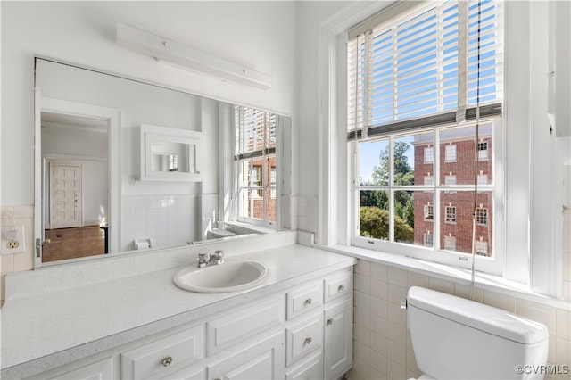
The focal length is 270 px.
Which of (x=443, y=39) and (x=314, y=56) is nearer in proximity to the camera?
(x=443, y=39)

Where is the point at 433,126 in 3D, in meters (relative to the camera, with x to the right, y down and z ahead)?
(0.80, -0.35, 1.44)

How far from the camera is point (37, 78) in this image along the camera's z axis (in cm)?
110

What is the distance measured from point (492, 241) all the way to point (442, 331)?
52 cm

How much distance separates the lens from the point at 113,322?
33.5 inches

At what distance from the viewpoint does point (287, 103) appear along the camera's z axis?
199 centimetres

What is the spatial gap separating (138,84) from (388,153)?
1.46 meters

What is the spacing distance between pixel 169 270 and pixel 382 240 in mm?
1267

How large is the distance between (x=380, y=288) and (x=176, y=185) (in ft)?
4.27

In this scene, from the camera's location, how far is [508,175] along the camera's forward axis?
3.85ft

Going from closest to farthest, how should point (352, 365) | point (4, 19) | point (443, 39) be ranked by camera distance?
point (4, 19) < point (443, 39) < point (352, 365)

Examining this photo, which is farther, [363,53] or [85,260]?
[363,53]

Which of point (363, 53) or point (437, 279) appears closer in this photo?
point (437, 279)

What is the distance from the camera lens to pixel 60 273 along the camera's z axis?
3.67 feet

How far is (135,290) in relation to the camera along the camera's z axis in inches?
44.1

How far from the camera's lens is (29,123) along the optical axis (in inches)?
43.1

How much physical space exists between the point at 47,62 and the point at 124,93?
288 millimetres

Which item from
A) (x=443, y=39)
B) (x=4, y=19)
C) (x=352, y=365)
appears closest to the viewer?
(x=4, y=19)

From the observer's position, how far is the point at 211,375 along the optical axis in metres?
1.04

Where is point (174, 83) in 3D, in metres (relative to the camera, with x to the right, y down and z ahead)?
(-0.61, -0.59, 1.46)

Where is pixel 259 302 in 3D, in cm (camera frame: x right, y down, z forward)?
(-12, 50, 118)

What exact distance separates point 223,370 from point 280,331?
1.00ft

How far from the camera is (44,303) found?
3.24 ft
